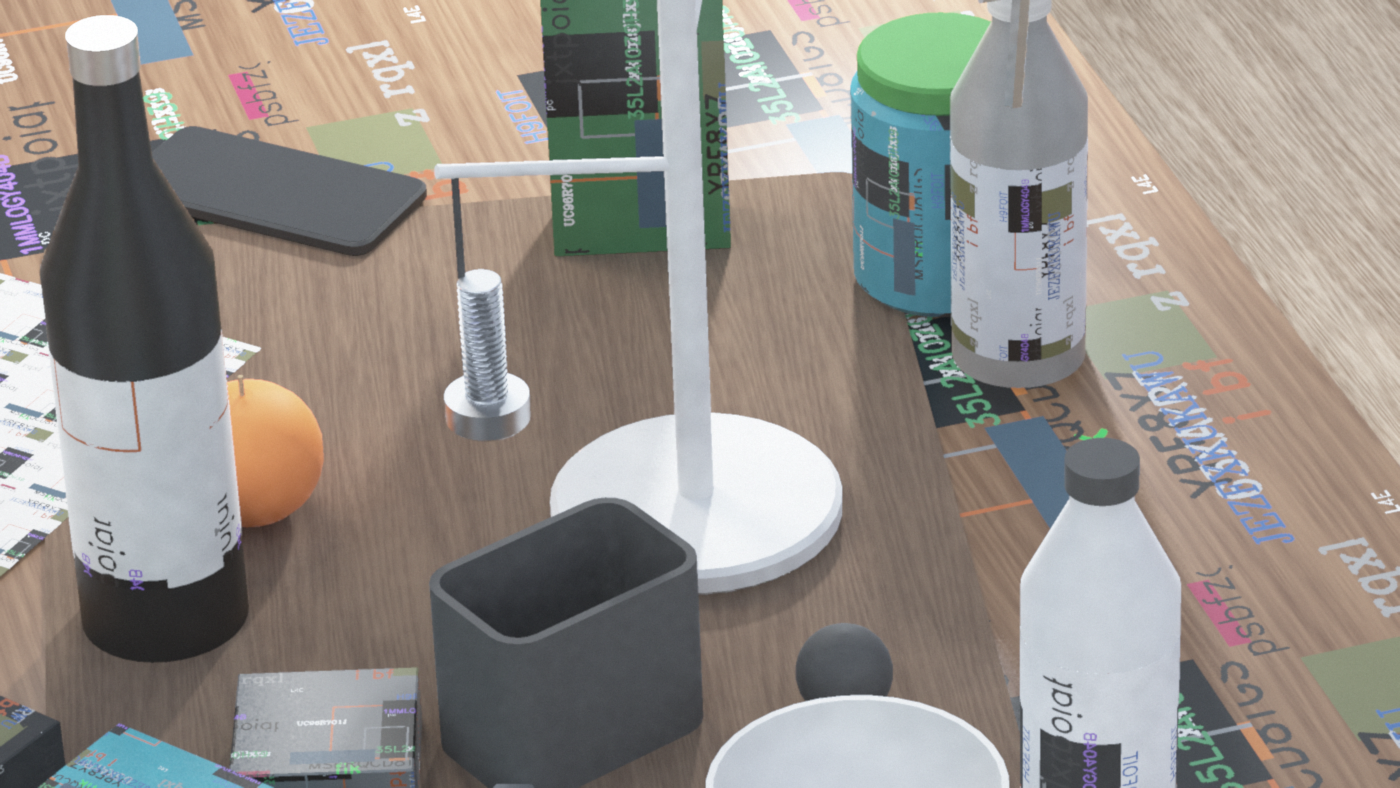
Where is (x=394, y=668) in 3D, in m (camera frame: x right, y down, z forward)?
(-0.133, 0.120, 2.230)

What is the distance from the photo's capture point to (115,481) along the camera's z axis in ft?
7.34

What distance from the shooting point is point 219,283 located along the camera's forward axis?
2.56 metres

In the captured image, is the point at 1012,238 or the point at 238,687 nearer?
the point at 238,687

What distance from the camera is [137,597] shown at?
2269 millimetres

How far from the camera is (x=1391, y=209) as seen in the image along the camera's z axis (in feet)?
13.02

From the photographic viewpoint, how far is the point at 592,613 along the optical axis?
7.091 feet

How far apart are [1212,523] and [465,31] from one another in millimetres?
610

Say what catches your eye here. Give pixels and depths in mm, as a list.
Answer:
- ball (843,663): 2208 mm
- bottle (1019,210): 2403 mm

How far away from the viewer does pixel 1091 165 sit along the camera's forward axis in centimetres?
263.2

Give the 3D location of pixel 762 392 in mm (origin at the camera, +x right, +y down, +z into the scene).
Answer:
(30, -1, 2458)

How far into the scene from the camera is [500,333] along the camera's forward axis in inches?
88.99

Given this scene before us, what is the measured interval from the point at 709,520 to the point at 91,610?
0.28 metres

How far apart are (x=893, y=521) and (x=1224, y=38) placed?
1.91m

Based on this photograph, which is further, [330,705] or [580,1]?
[580,1]

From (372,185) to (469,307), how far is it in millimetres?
382

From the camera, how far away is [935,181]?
246.1 centimetres

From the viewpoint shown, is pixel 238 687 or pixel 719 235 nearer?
pixel 238 687
